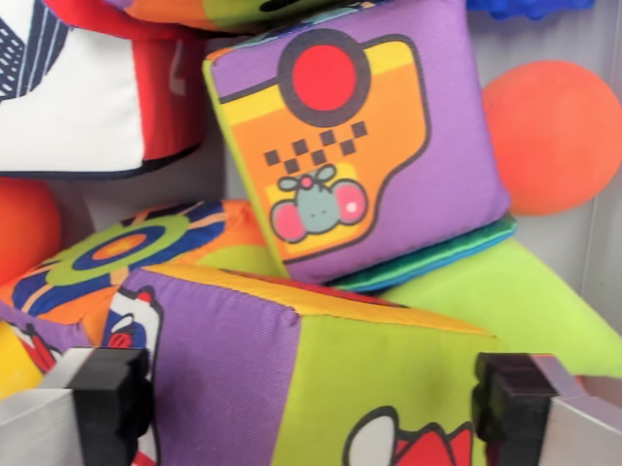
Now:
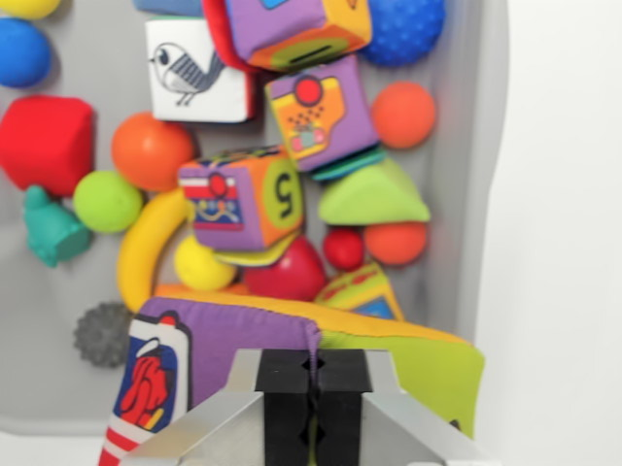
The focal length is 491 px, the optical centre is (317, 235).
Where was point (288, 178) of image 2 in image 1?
hidden
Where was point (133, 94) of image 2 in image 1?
out of view
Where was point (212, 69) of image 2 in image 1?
[38, 28]
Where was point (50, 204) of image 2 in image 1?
out of view
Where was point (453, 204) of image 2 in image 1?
out of view
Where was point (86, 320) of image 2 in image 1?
out of view
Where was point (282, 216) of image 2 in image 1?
hidden
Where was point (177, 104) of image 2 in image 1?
out of view
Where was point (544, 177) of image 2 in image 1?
out of view
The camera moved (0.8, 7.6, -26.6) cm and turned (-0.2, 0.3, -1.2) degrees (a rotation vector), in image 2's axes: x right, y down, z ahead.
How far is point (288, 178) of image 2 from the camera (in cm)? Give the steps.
Match in image 1: hidden, so can't triangulate
Depth by eye ≈ 45.9 cm
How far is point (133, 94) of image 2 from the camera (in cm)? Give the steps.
Match in image 1: out of view, so can't triangulate
Depth by eye ≈ 48.9 cm
